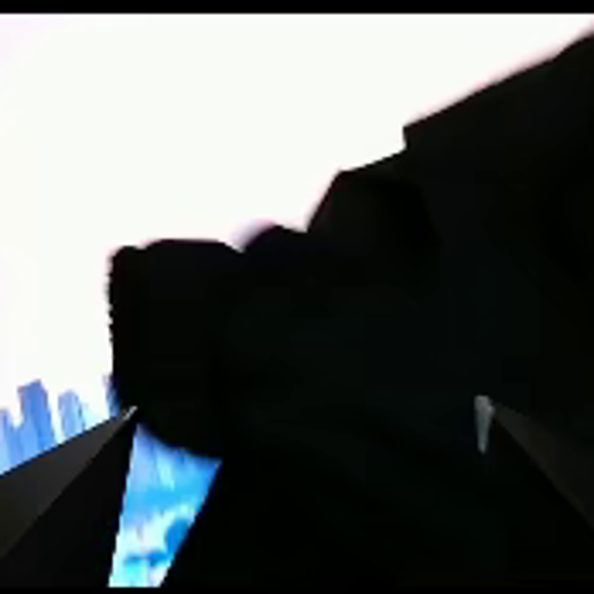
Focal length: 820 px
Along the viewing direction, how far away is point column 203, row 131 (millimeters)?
About 468 mm.
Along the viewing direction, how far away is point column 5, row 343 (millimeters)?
About 438 mm.
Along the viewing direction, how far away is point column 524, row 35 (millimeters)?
About 481 mm.
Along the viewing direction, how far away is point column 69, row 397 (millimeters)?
About 429 mm.
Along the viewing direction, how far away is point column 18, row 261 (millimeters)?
About 449 mm.
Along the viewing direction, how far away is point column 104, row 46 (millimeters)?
About 485 mm.
